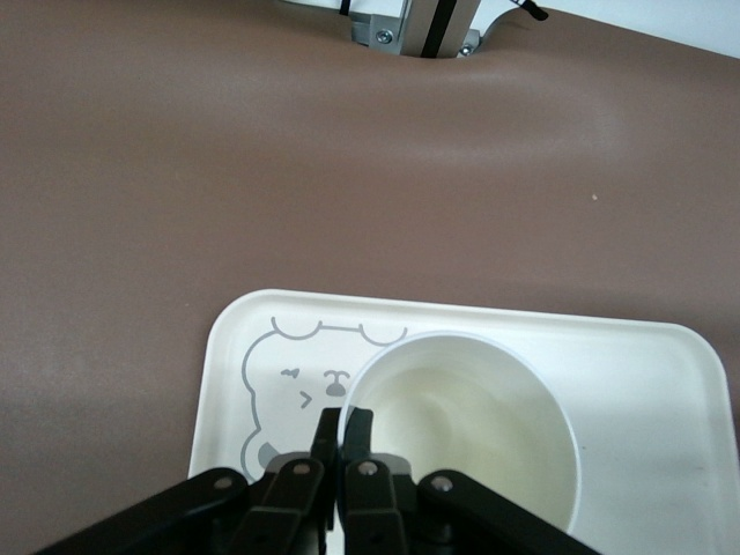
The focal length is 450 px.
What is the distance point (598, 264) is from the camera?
296mm

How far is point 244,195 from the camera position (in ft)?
0.899

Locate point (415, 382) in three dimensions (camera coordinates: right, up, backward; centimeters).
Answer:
(1.8, -4.3, -19.3)

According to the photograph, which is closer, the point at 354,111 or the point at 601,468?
the point at 601,468

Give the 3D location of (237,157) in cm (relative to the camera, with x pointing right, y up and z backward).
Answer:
(-8.5, 7.8, -28.0)

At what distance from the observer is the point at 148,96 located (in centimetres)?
28.3

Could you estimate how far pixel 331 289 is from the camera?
0.266 m

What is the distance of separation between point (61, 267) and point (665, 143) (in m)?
0.412

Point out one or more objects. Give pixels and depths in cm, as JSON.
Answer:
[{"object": "tray", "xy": [646, 370], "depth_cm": 27.9}]

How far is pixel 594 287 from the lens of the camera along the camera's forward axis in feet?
0.957

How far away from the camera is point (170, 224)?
0.263m

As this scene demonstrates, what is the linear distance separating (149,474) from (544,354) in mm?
229

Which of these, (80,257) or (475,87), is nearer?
(80,257)

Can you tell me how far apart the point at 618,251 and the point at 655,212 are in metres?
0.046

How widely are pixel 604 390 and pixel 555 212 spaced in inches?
4.67

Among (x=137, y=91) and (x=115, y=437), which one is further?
(x=137, y=91)

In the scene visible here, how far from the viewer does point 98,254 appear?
25.3cm

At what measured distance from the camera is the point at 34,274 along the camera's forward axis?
245 mm
